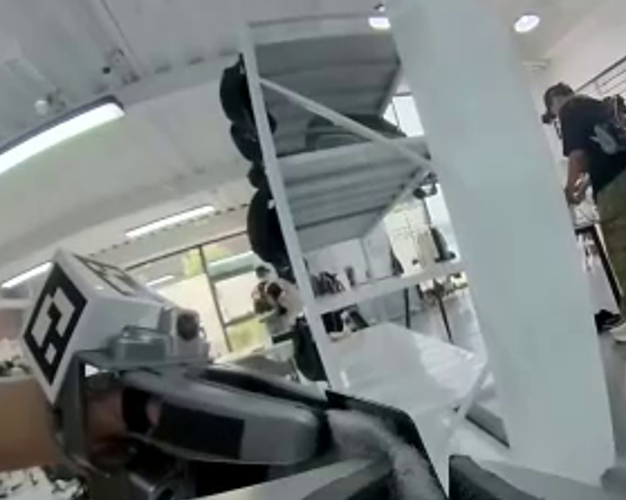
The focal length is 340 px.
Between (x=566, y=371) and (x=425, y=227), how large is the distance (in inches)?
225.72

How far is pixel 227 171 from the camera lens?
447.4 centimetres

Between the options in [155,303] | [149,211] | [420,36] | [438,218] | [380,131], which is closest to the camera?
[155,303]

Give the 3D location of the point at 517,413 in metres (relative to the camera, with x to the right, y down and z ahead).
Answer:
(0.536, 0.447, 0.736)

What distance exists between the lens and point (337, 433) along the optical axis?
136mm

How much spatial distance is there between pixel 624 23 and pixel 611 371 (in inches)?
268.15

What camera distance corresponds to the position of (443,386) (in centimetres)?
105.5

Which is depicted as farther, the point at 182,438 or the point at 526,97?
the point at 526,97

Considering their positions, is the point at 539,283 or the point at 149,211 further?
the point at 149,211

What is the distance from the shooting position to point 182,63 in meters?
2.347

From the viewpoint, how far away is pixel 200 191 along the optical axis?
444.3cm

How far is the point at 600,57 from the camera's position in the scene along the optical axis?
4.596 meters

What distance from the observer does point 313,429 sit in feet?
0.440

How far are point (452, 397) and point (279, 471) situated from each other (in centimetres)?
99.3

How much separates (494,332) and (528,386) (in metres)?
0.168

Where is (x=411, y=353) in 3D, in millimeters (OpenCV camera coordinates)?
(489, 528, 1626)

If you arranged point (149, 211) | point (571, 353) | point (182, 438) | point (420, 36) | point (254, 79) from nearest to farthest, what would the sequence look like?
point (182, 438) < point (571, 353) < point (420, 36) < point (254, 79) < point (149, 211)

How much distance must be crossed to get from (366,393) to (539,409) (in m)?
0.718

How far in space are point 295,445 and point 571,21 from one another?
8100 millimetres

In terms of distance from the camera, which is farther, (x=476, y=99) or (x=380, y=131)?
(x=380, y=131)

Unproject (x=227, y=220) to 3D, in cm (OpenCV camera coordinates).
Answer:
(-140.5, -48.4, 581.0)

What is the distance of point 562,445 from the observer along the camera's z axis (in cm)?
64.0

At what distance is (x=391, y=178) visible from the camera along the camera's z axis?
1.361 metres
